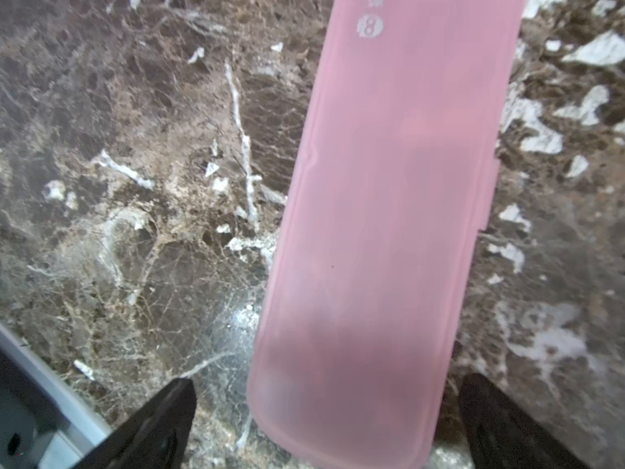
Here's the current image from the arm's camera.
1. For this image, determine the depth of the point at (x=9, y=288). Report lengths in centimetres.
17.1
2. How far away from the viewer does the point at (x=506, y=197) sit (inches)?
4.4
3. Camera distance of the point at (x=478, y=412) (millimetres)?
80
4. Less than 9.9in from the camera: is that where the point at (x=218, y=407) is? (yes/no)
Yes.
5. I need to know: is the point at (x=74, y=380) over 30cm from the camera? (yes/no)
No.
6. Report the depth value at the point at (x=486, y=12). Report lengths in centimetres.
12.1
